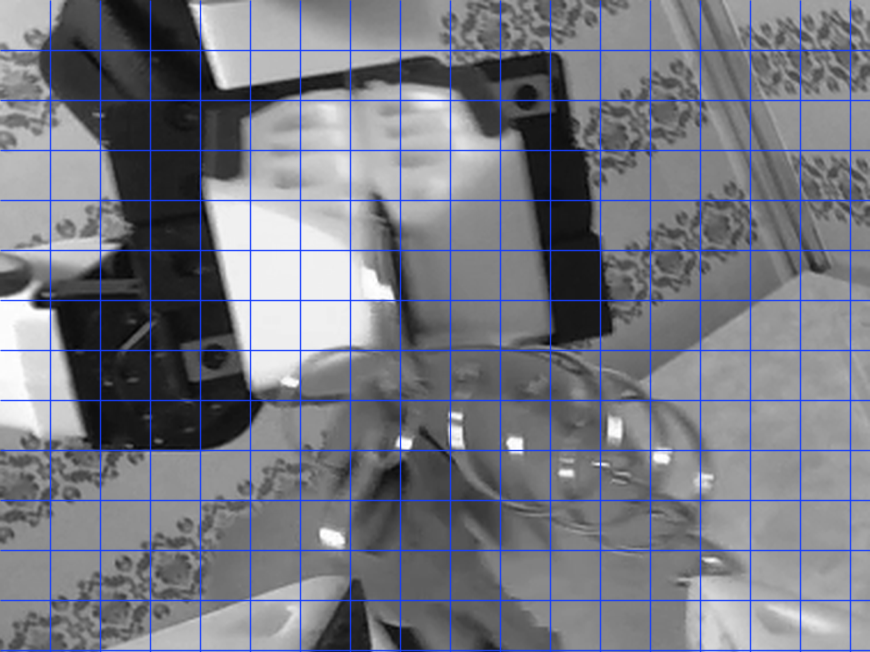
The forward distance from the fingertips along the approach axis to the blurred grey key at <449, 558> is 1.8 cm.
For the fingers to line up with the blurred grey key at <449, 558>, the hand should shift 0.9 cm left.
